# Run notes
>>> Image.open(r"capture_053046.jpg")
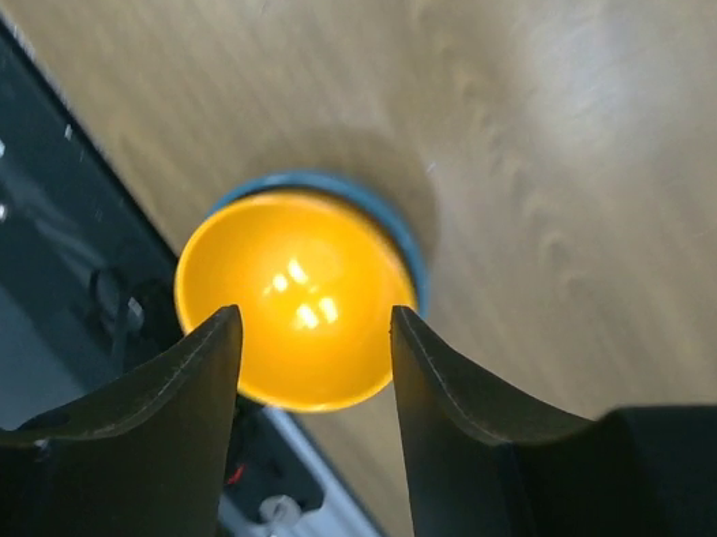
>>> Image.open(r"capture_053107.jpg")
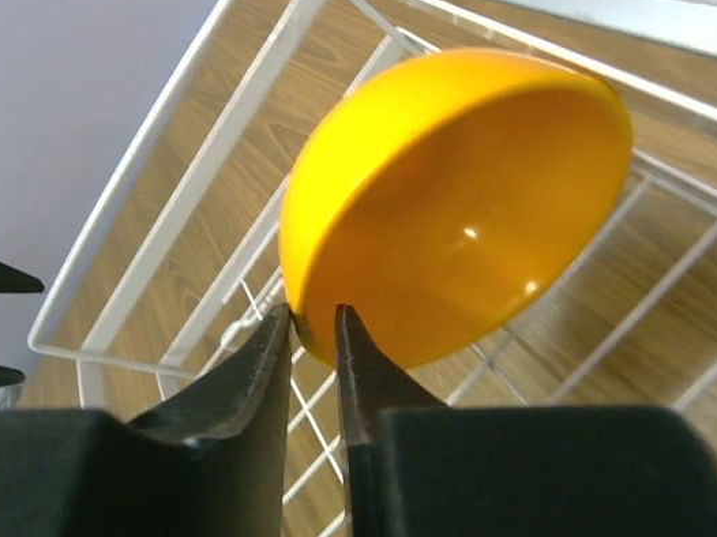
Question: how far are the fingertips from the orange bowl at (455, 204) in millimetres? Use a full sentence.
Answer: The separation between the fingertips and the orange bowl at (455, 204) measures 79 mm.

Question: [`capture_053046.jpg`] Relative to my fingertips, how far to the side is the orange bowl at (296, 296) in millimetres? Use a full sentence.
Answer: Lining my fingers up with the orange bowl at (296, 296) takes a sideways move of 15 mm to the left.

